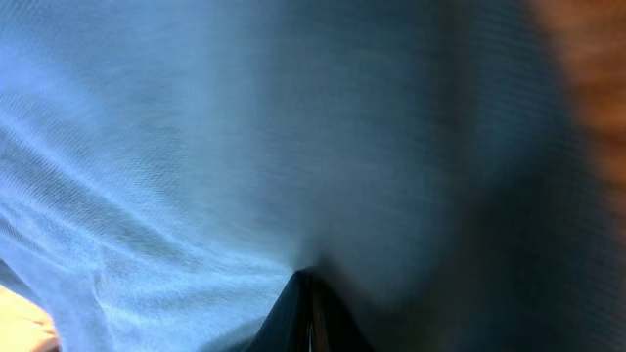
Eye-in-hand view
The spot at (x=404, y=199) sits 8 centimeters from the camera.
Of the spot at (x=319, y=87) and the spot at (x=85, y=72), the more distant from the viewpoint is the spot at (x=85, y=72).
The spot at (x=298, y=134) sits 8 centimeters from the camera.
From the lens, the spot at (x=149, y=68) is about 10 centimeters away.
The 3D distance between the spot at (x=404, y=199) and the spot at (x=149, y=68) comes to 8 centimeters.
In camera coordinates, the spot at (x=316, y=149) has a depth of 8 centimeters.
The spot at (x=261, y=42) is at a depth of 8 centimeters.
The 3D distance between the spot at (x=85, y=72) and the spot at (x=316, y=149) comes to 8 centimeters.
